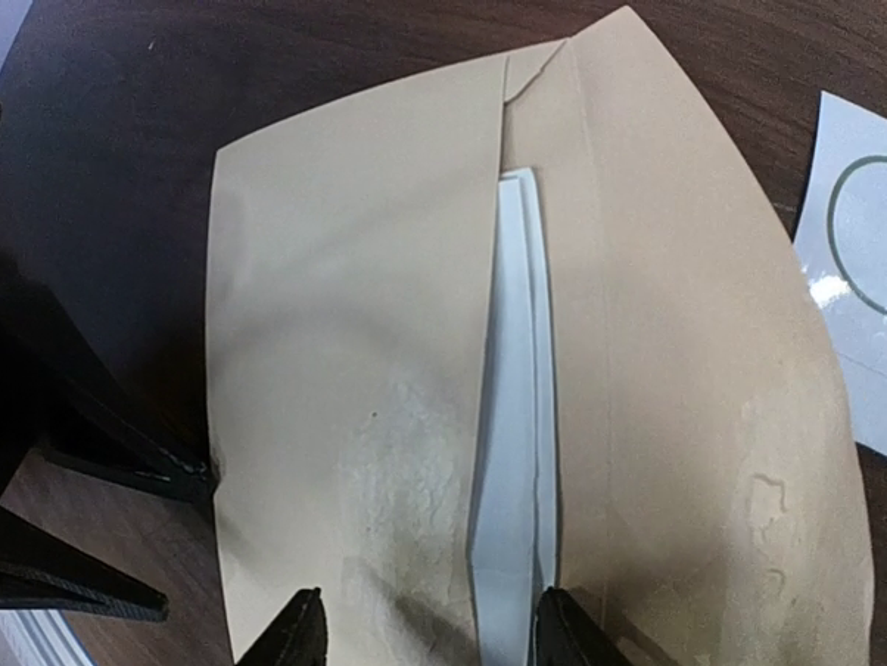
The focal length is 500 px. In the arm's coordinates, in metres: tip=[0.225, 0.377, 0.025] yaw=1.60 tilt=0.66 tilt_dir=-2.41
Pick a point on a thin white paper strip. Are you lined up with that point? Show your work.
Thin white paper strip: at (512, 442)
Spot straight below the gripper: (453, 598)
Error right in the image: about 0.014 m
Error up in the image: about 0.037 m
Image right, in the arm's axes = (cos(yaw), sin(yaw)) = (cos(1.60), sin(1.60)) = (-0.029, 1.000)
Image up, in the arm's axes = (-sin(yaw), cos(yaw)) = (-1.000, -0.029)
Move = error right * image right + error up * image up = 0.014 * (-0.029, 1.000) + 0.037 * (-1.000, -0.029) = (-0.037, 0.013) m
New position = tip + move = (0.225, 0.377) + (-0.037, 0.013) = (0.188, 0.390) m
Length of the move = sqrt((-0.037)^2 + 0.013^2) = 0.039 m
Lined up (within 0.02 m)? 0.039 >= 0.02, so no
